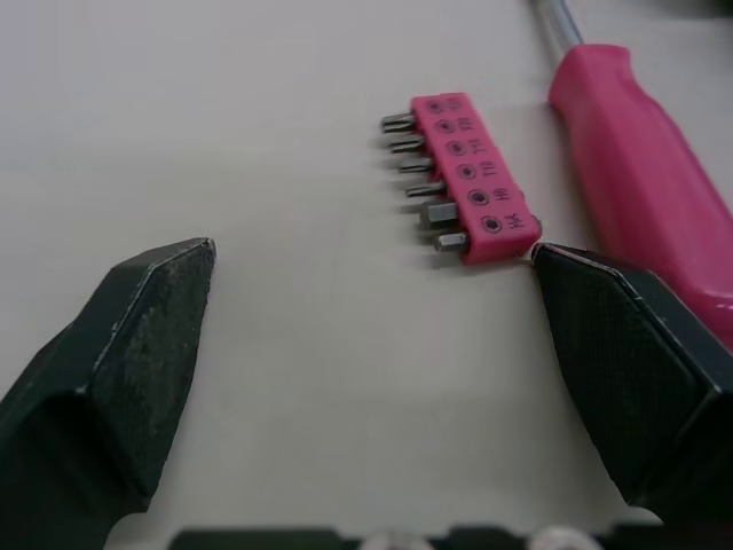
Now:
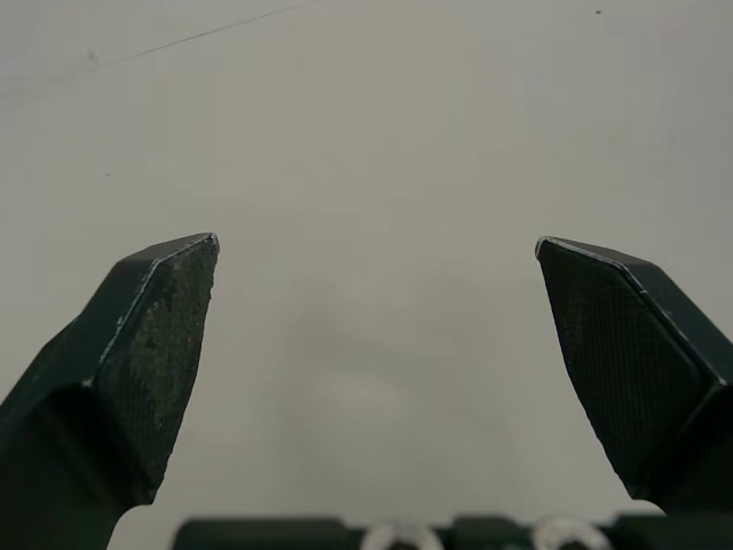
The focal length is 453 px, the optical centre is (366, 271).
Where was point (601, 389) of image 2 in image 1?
on the gripper
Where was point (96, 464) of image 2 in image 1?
on the gripper
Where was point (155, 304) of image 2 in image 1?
on the gripper
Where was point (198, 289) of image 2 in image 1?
on the gripper
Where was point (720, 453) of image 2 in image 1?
on the gripper
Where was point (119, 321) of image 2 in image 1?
on the gripper
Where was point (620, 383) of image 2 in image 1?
on the gripper
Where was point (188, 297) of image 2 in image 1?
on the gripper
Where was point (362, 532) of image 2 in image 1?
on the gripper
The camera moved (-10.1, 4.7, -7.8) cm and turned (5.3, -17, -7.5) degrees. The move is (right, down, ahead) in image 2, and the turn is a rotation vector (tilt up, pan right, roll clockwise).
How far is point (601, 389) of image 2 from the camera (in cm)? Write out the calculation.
Same point in image 1: it moves with the camera, so can't triangulate
Depth by eye ~ 7.4 cm
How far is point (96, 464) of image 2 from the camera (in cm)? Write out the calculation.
Same point in image 1: it moves with the camera, so can't triangulate
Depth by eye ~ 6.0 cm
